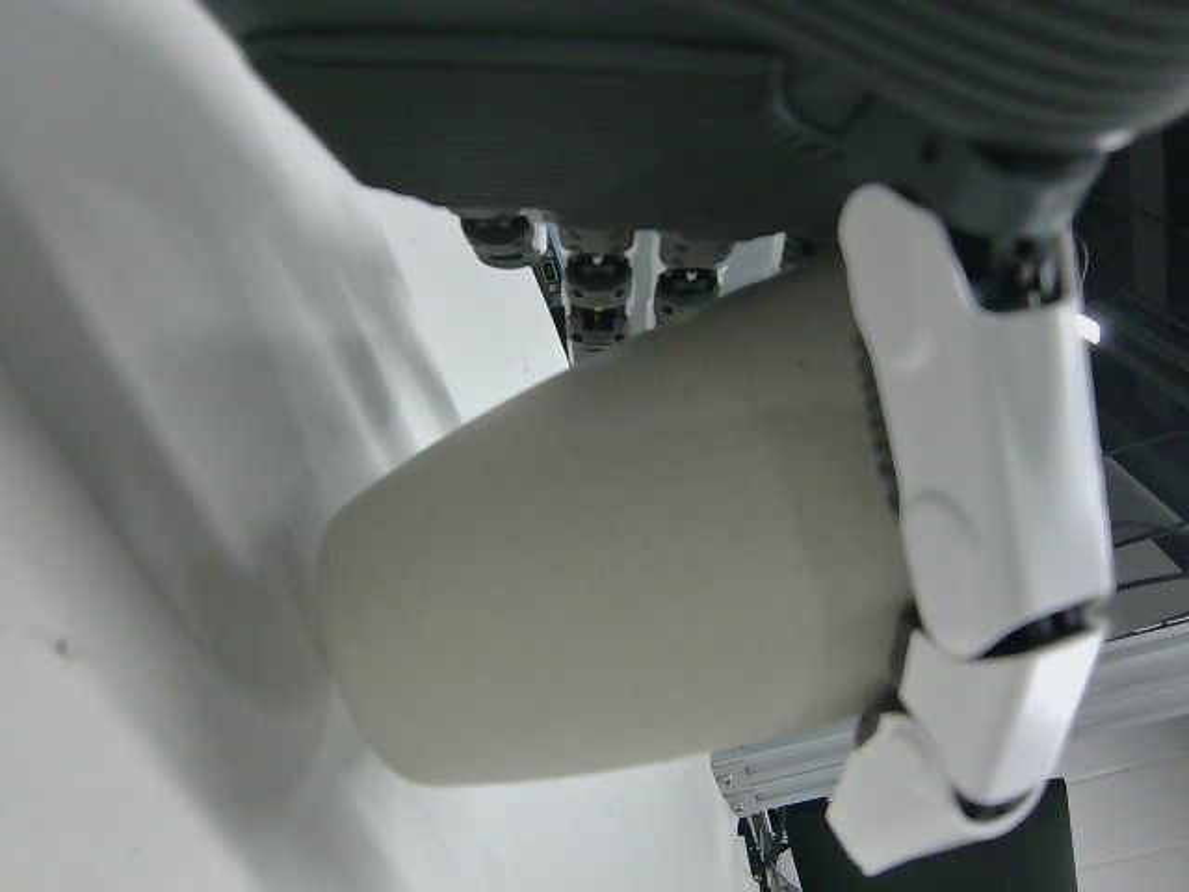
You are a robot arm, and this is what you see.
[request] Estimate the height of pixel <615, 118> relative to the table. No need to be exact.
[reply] Roughly 84 millimeters
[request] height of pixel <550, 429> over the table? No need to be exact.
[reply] Roughly 63 millimeters
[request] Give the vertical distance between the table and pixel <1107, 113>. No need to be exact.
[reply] Roughly 117 millimeters
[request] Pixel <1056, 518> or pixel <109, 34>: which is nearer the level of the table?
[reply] Pixel <109, 34>
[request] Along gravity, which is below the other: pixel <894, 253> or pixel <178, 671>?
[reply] Pixel <178, 671>
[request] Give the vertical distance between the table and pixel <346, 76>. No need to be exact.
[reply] Roughly 62 millimeters
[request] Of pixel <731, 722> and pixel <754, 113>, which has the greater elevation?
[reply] Pixel <754, 113>
